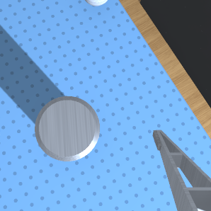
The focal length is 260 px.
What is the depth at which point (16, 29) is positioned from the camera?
0.351 metres

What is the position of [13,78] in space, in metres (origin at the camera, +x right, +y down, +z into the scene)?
(-0.123, -0.037, 0.341)

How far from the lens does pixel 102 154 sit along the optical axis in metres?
0.337

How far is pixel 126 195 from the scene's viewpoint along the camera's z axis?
13.09 inches

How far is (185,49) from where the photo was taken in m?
0.978

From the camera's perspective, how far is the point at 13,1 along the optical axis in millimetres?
357

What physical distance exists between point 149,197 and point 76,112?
18.6 cm

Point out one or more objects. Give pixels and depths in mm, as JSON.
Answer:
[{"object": "can", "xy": [67, 128], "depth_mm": 205}]

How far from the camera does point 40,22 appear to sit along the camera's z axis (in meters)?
0.356

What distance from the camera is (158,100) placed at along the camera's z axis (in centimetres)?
35.5

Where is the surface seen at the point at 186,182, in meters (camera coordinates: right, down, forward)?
(0.104, 0.100, 0.342)

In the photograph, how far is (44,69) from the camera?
0.347 meters
